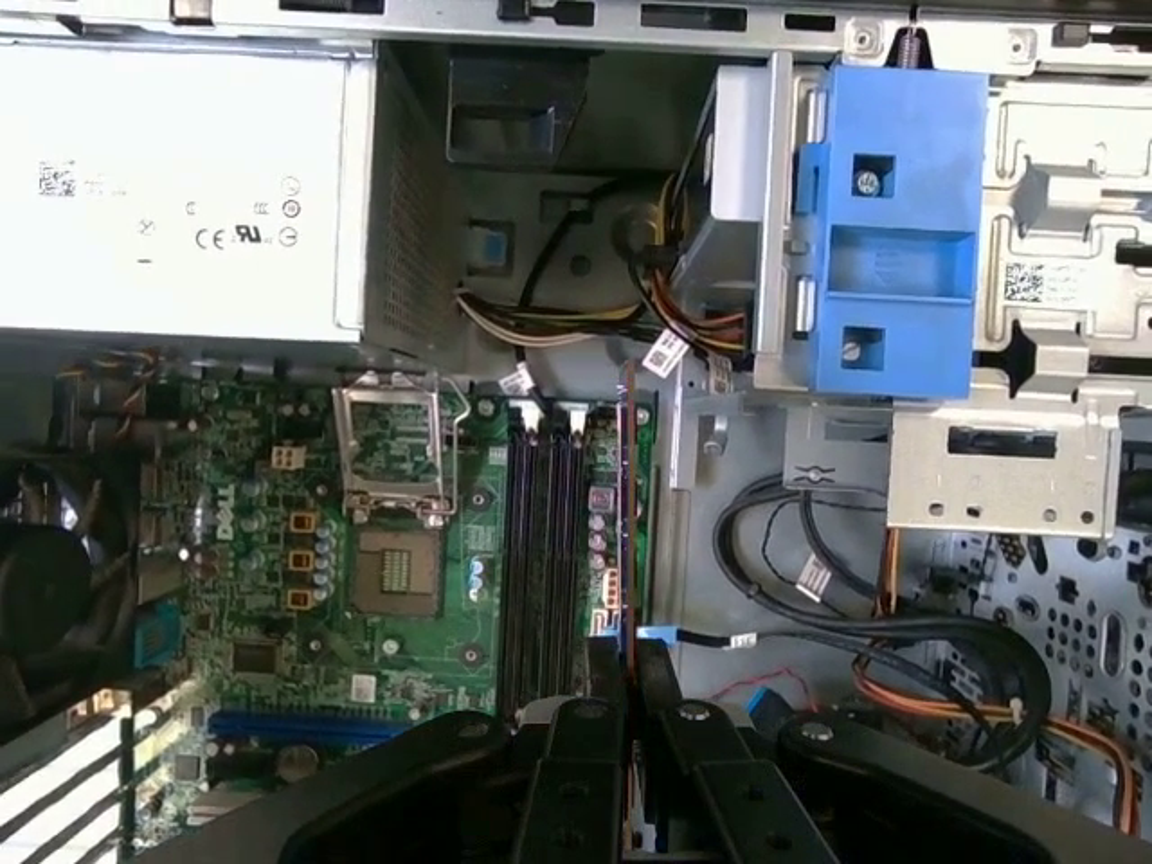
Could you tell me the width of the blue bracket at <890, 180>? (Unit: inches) I'd estimate 1.7 inches.
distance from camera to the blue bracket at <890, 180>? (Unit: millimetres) Looks like 179 millimetres.
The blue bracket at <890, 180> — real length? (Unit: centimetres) 8.1 centimetres or so.
